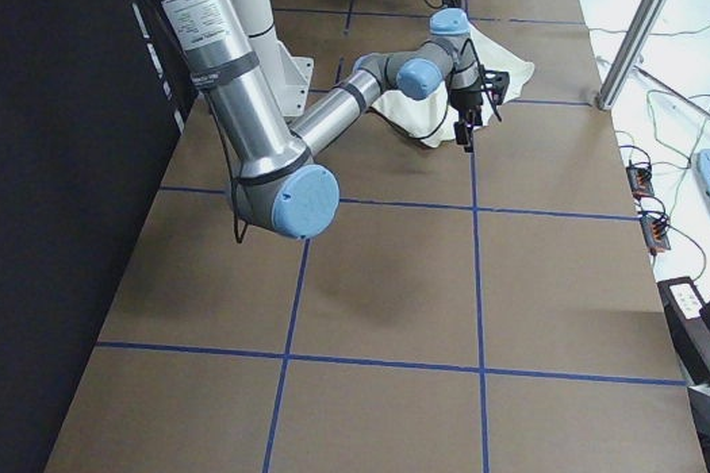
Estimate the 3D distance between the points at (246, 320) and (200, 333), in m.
0.097
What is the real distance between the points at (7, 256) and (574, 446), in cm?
104.6
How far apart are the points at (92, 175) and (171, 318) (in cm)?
34.5
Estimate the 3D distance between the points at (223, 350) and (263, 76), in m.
0.603
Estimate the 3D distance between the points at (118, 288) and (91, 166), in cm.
27.4
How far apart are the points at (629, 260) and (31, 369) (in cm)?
124.7
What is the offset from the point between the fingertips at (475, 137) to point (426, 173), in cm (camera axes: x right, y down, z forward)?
-10.9, 8.0, 9.5
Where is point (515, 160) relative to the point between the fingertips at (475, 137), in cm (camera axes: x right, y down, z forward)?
13.1, 4.2, 12.1
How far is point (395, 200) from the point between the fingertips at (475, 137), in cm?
24.9
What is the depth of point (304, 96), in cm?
145.0
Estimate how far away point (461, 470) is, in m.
0.901
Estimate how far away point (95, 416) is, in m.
0.954
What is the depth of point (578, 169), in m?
1.310
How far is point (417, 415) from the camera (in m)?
0.956
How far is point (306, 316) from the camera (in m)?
1.070
